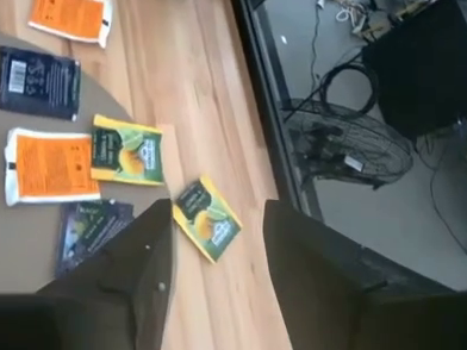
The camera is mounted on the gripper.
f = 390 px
What's the actual width across the yellow-green lemon packet near (206, 219)? No need to be exact. My estimate is 7 cm.
I'd like to know the distance between the dark tea packet near (39, 76) and the yellow-green lemon packet near (206, 219). No need to be exact. Looks like 22 cm.
please estimate depth for the dark tea packet near (39, 76)
No need to be exact. It's about 36 cm away.
